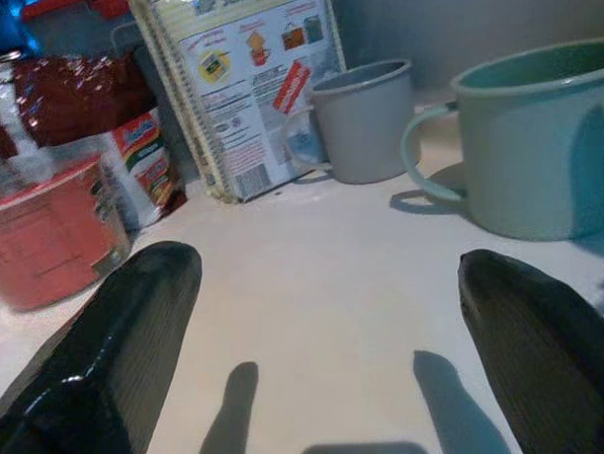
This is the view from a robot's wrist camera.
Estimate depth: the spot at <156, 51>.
13.7 inches
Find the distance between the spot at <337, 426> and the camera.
6.0 inches
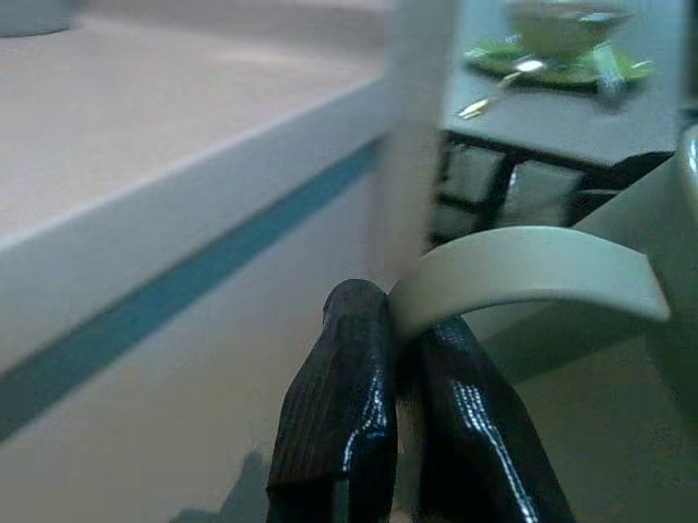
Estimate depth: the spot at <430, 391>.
2.6 inches
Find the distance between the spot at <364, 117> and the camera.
10.7 inches
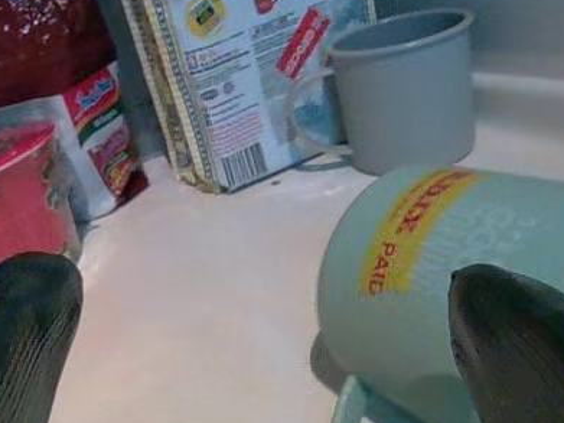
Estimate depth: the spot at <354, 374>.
7.6 inches
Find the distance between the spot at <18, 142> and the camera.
13.4 inches
